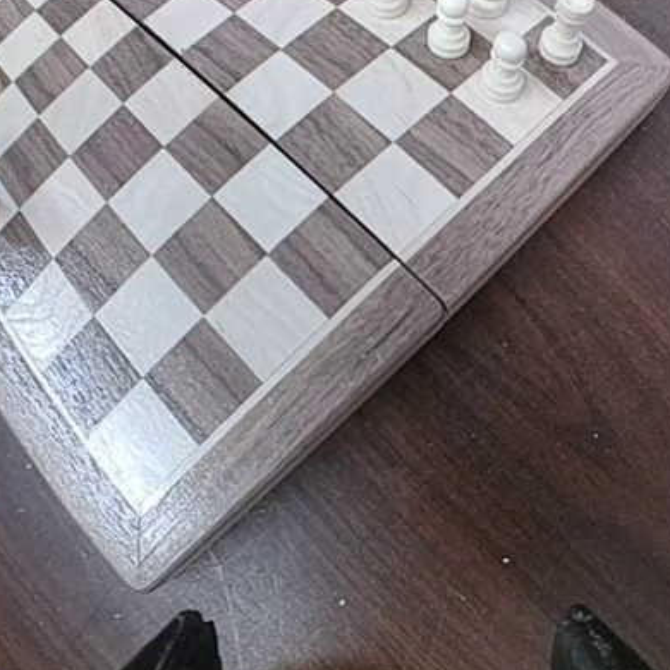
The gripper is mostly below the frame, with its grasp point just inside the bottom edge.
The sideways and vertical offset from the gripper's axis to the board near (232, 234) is 4.9 cm left and 3.9 cm up.
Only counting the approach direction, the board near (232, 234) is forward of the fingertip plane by 12.6 cm.
